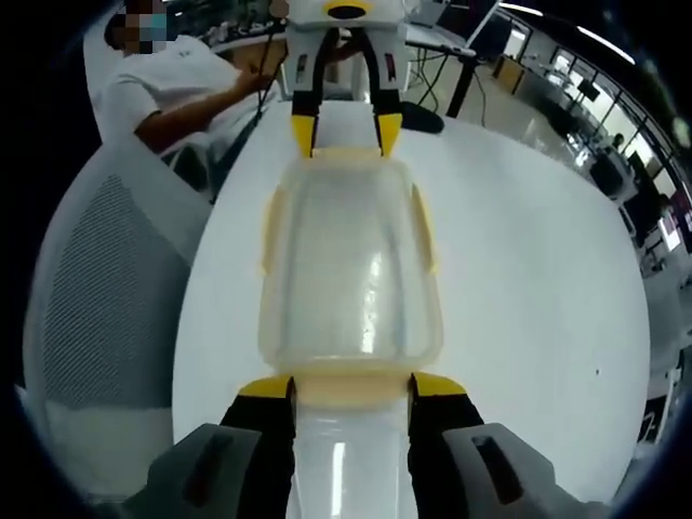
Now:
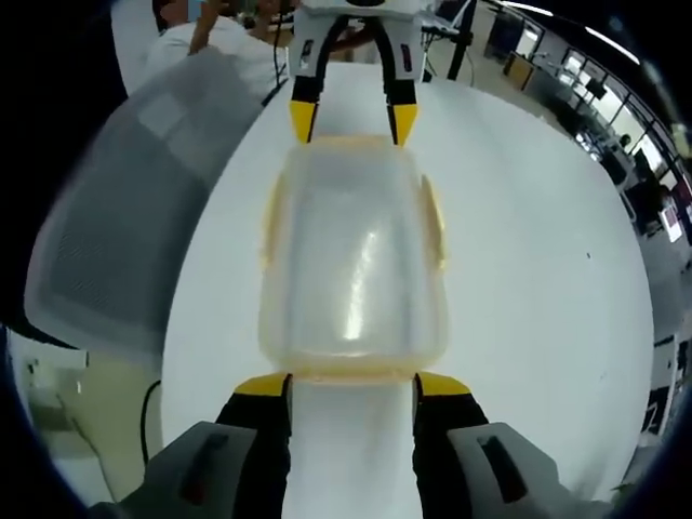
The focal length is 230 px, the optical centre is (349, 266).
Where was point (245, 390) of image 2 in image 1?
on the gripper
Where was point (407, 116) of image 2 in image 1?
moved
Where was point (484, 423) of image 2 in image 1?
on the gripper
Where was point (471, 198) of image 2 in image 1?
[488, 376]
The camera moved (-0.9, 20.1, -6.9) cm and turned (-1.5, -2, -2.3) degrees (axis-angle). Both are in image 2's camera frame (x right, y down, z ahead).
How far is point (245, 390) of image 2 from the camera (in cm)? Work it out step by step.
Match in image 1: it moves with the camera, so can't triangulate
Depth ≈ 8.1 cm
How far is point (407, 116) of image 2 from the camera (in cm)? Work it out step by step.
Match in image 1: it moved, so can't triangulate
Depth ≈ 16.1 cm
